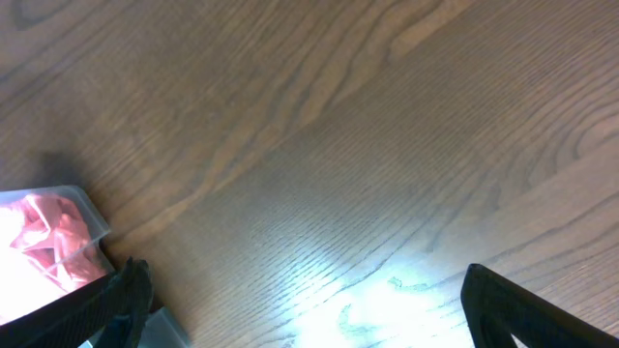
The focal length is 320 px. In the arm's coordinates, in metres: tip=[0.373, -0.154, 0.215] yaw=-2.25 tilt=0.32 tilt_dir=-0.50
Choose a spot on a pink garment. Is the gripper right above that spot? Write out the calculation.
Pink garment: pixel (44, 232)
Going straight down, the gripper lands at: (320, 183)
Gap right in the image ≈ -0.246 m
Gap up in the image ≈ -0.041 m
Image right, in the arm's axes = (cos(yaw), sin(yaw)) = (cos(-2.25), sin(-2.25)) = (-0.628, -0.778)
Image up, in the arm's axes = (-sin(yaw), cos(yaw)) = (0.778, -0.628)
Move = gap right * image right + gap up * image up = -0.246 * (-0.628, -0.778) + (-0.041) * (0.778, -0.628) = (0.123, 0.217) m
Target = tip + move = (0.373, -0.154) + (0.123, 0.217) = (0.496, 0.063) m
Distance to move = sqrt(0.123^2 + 0.217^2) = 0.249 m
Lined up (within 0.02 m)? 0.249 >= 0.02, so no
